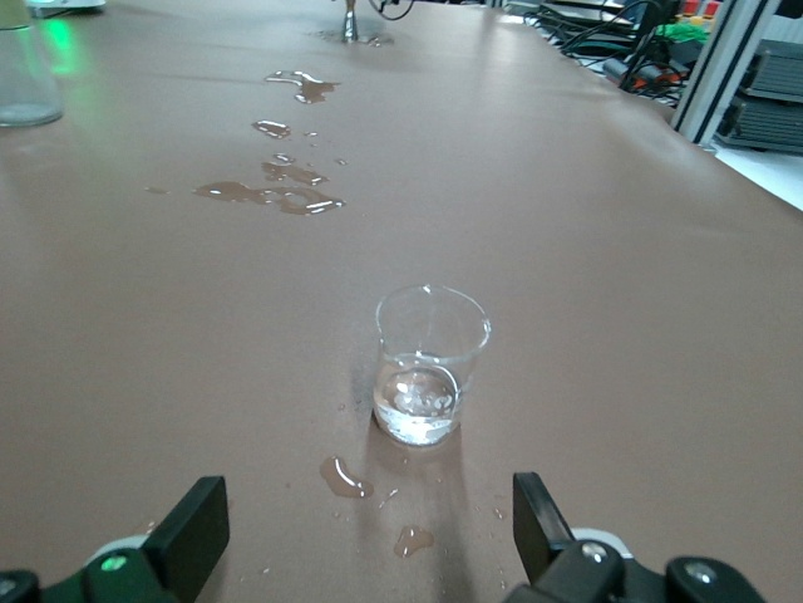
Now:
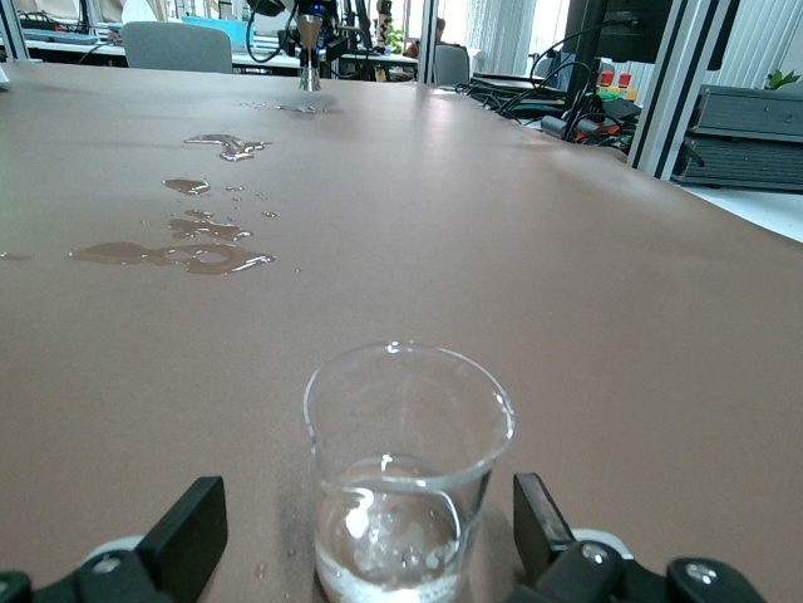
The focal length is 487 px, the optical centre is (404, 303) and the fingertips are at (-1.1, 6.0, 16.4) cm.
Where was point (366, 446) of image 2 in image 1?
[406, 346]
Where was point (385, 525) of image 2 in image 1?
[415, 392]
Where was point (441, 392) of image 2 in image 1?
[453, 316]
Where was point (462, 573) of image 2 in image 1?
[455, 419]
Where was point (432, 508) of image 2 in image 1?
[443, 385]
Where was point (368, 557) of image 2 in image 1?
[403, 400]
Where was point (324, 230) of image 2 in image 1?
[385, 179]
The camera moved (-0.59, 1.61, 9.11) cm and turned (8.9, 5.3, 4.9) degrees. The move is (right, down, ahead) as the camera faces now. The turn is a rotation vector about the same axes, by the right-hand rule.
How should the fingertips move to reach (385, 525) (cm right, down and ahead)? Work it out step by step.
Match in image 1: (415, 392)
Lens distortion: small
Without the rotation = (415, 392) rotated by (-8.9, -5.3, -4.9) degrees = (381, 474)
Parallax in y = 474 - 525 = -51 px
Pixels from centre = 474 - 303 = 171 px
Depth = (focal length · move down - pixels from centre · move ahead) / parallax = (487 · 1.61 - 171 · 9.11) / (-51) = (784.07 - 1557.81) / (-51) = -773.74 / (-51) = 15.2 cm
Right of the camera = (x - centre x) · depth / focal length = (385 - 404) · 15.2 / 487 = -0.6 cm
Down from the camera = (y - centre y) · depth / focal length = (525 - 303) · 15.2 / 487 = 6.9 cm
From the fingertips = (right, down, depth) - fingertips = (-0.6, 6.9, 15.2) - (-1.1, 6.0, 16.4) = (0.5, 0.9, -1.2) cm
If I closed now, would that point be between the fingertips? yes
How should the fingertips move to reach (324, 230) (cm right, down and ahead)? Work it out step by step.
Match in image 1: (385, 179)
Lens distortion: small
Without the rotation = (385, 179) rotated by (-8.9, -5.3, -4.9) degrees = (333, 260)
Parallax in y = 260 - 230 = 30 px
Pixels from centre = 260 - 303 = -43 px
Depth = (focal length · move down - pixels from centre · move ahead) / parallax = (487 · 1.61 - (-43) · 9.11) / 30 = (784.07 - (-391.73)) / 30 = 1175.8 / 30 = 39.2 cm
Right of the camera = (x - centre x) · depth / focal length = (324 - 404) · 39.2 / 487 = -6.4 cm
Down from the camera = (y - centre y) · depth / focal length = (230 - 303) · 39.2 / 487 = -5.9 cm
From the fingertips = (right, down, depth) - fingertips = (-6.4, -5.9, 39.2) - (-1.1, 6.0, 16.4) = (-5.3, -11.9, 22.8) cm
If I closed now, would that point be between the fingertips? no
